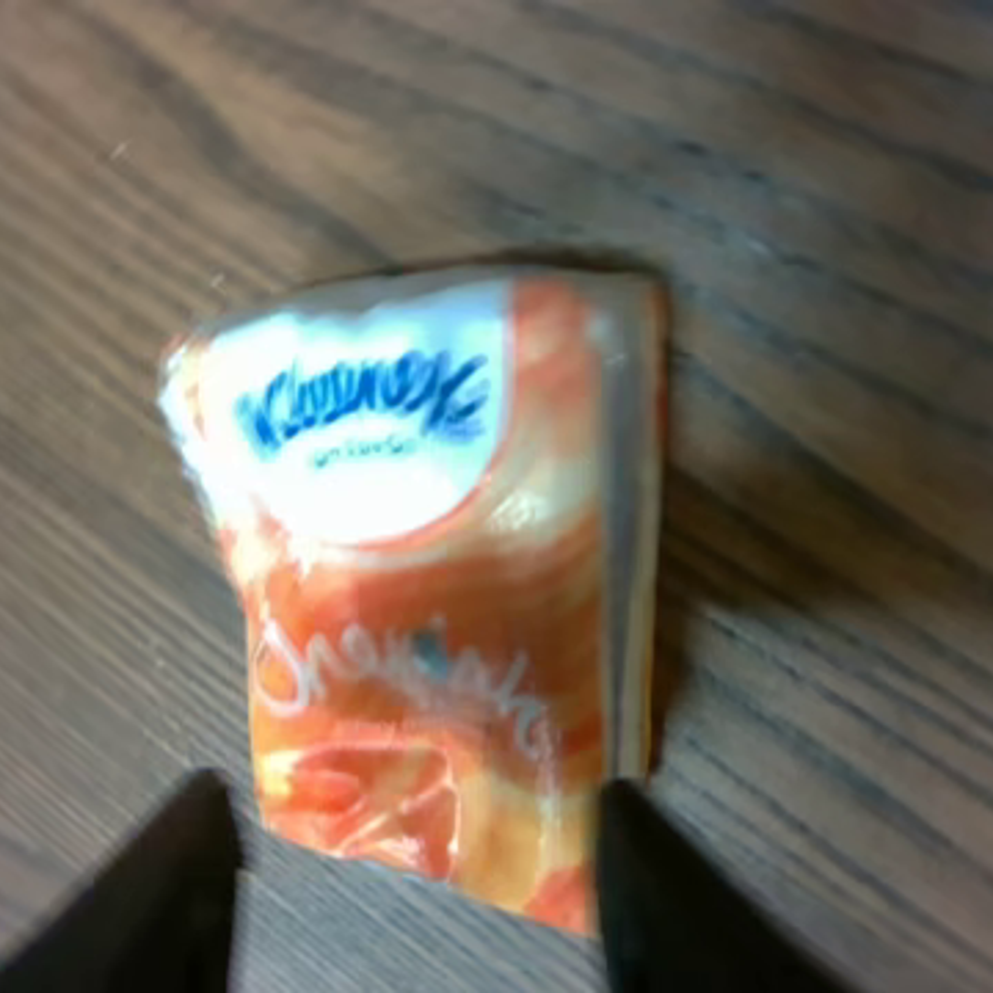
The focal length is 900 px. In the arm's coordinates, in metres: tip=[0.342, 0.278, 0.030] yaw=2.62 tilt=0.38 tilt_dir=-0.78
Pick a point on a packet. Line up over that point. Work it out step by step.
Packet: pixel (412, 415)
Where the gripper would land: (463, 776)
Offset right in the image ≈ -0.006 m
Offset up in the image ≈ 0.043 m
Image right, in the arm's axes = (cos(yaw), sin(yaw)) = (cos(2.62), sin(2.62)) = (-0.867, 0.498)
Image up, in the arm's axes = (-sin(yaw), cos(yaw)) = (-0.498, -0.867)
Move = offset right × image right + offset up × image up = -0.006 × (-0.867, 0.498) + 0.043 × (-0.498, -0.867) = (-0.016, -0.040) m
New position = tip + move = (0.342, 0.278) + (-0.016, -0.040) = (0.326, 0.238) m
Distance to move = √((-0.016)² + (-0.040)²) = 0.043 m
Lined up before moving (within 0.02 m)? 0.043 ≥ 0.02, so no
